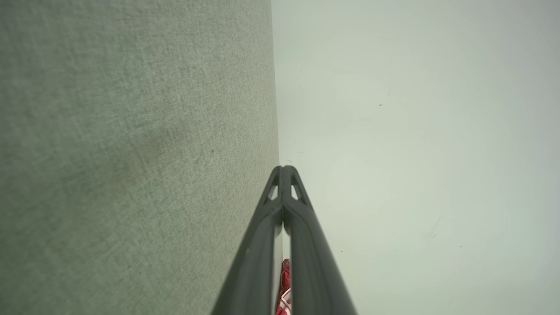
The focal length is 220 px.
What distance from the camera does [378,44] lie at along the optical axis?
43.2 centimetres
